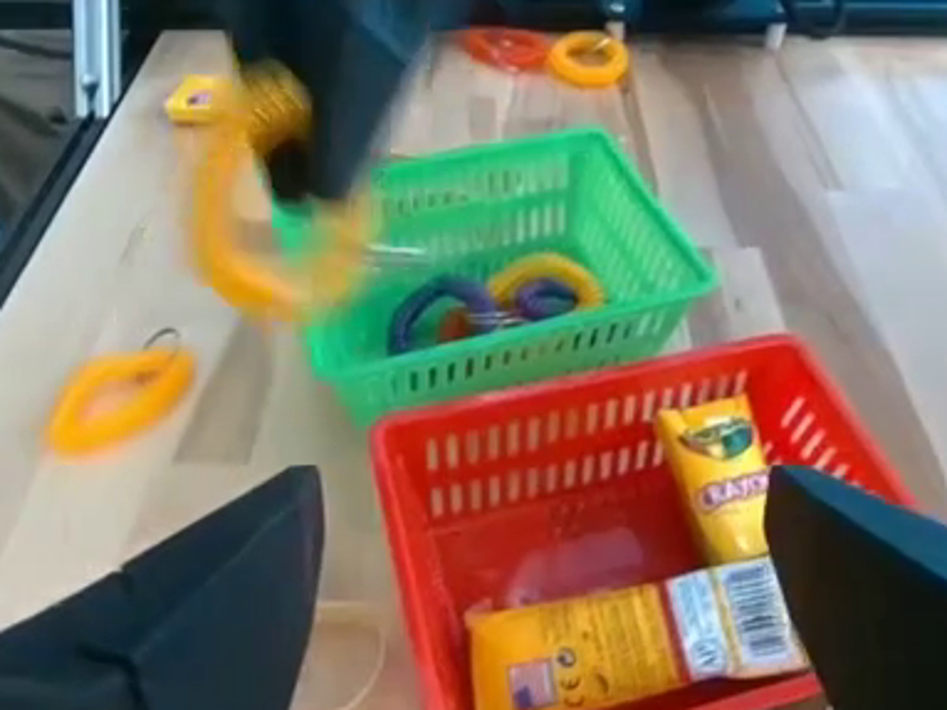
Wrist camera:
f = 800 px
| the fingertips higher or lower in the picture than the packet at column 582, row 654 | higher |
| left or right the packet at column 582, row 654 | right |
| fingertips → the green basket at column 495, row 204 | 27.6 centimeters |
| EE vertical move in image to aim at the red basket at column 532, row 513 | down |
